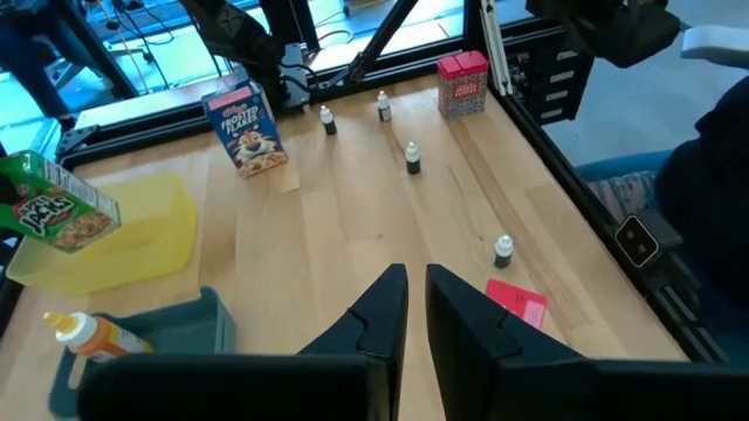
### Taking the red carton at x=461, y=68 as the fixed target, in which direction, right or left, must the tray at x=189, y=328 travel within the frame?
Right.

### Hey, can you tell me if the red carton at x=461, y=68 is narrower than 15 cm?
Yes.

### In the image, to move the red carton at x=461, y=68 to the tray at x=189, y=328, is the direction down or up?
Down.

